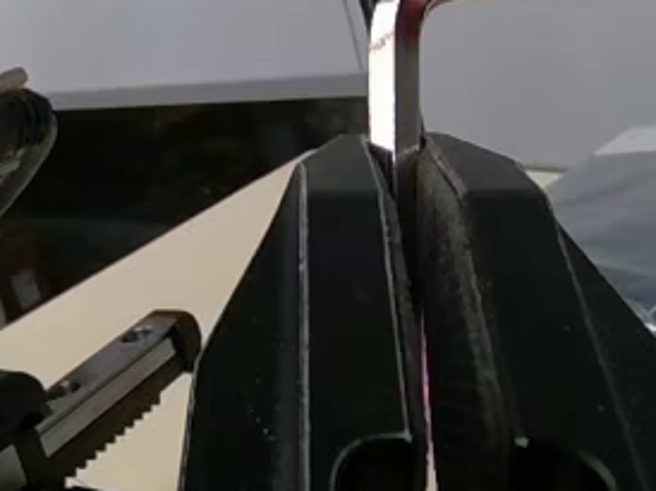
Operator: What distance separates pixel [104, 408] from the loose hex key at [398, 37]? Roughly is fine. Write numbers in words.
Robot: Ten centimetres
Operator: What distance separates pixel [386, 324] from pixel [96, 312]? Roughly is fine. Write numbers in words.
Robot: Sixty-three centimetres
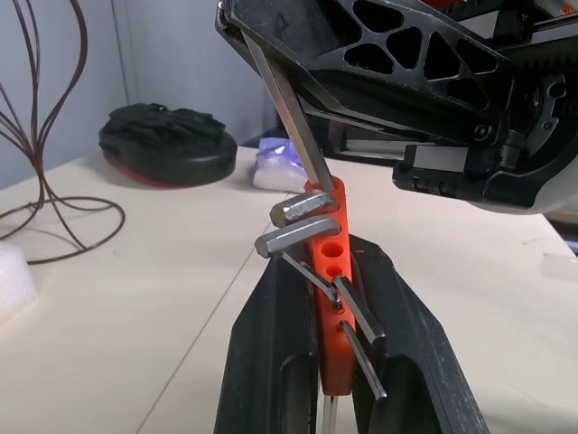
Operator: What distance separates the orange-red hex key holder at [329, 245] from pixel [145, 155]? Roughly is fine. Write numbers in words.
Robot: Fifty-four centimetres
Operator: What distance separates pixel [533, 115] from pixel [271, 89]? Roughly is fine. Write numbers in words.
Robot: Seven centimetres
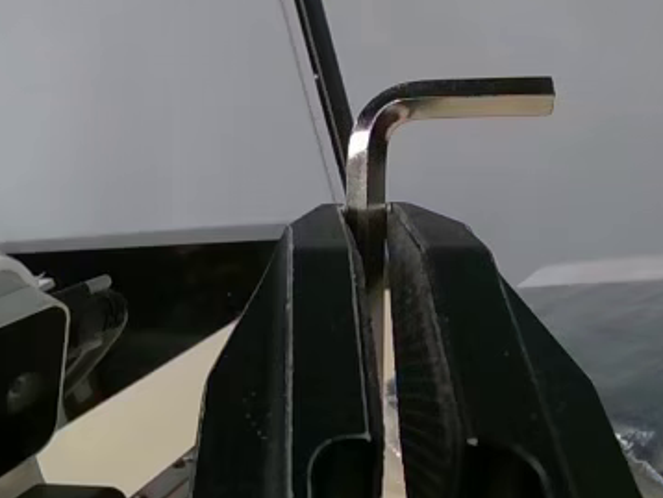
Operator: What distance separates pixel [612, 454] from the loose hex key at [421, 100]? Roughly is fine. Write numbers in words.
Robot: Five centimetres
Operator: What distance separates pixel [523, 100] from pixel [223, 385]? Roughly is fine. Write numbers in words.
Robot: Six centimetres
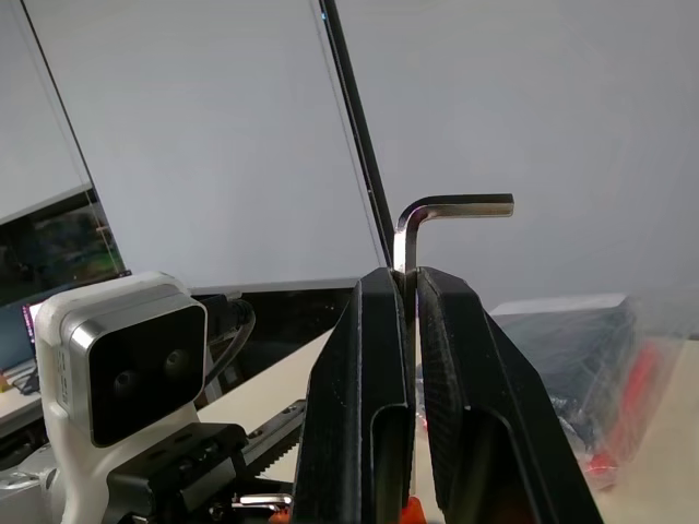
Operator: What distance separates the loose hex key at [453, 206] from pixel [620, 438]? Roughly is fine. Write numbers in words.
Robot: Thirty-five centimetres
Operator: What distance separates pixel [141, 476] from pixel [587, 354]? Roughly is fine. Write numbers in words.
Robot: Thirty-nine centimetres
